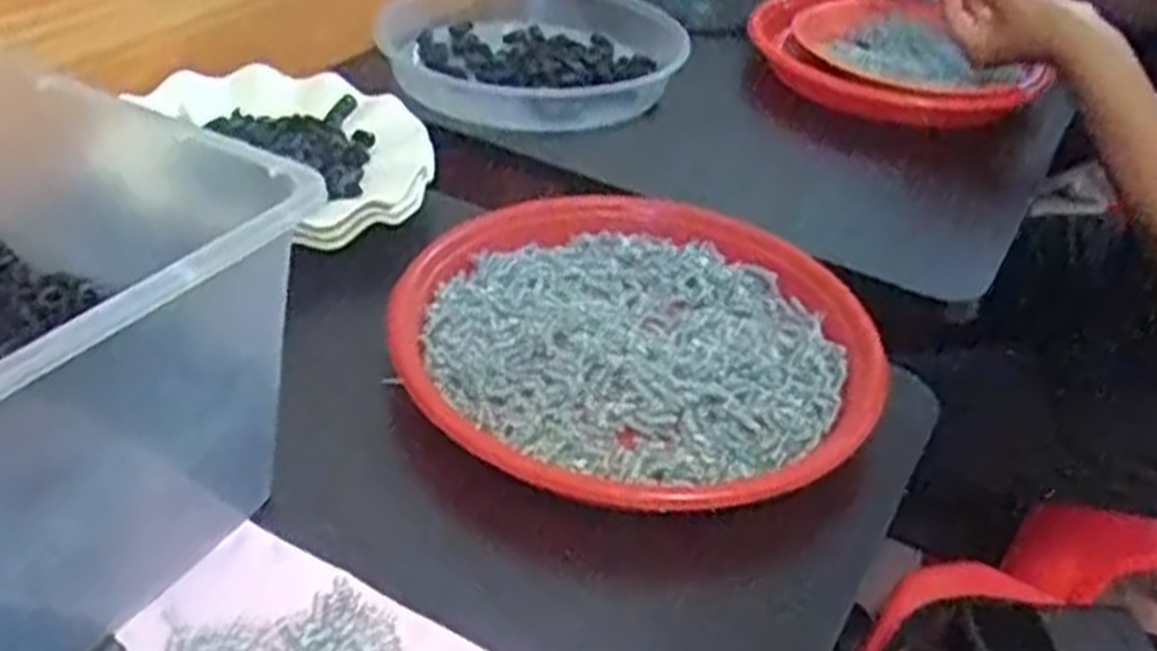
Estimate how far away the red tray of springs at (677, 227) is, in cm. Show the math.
Endpoints: (384, 318), (887, 388)
Actual span ~ 25.3 cm
Span in pixels = sqrt((887 - 384)**2 + (388 - 318)**2) = 508 px
Focal length ~ 1050 px
Distance from the camera = focal length * actual span / span in pixels = 1050 * 25.3 / 508 = 52.3 cm
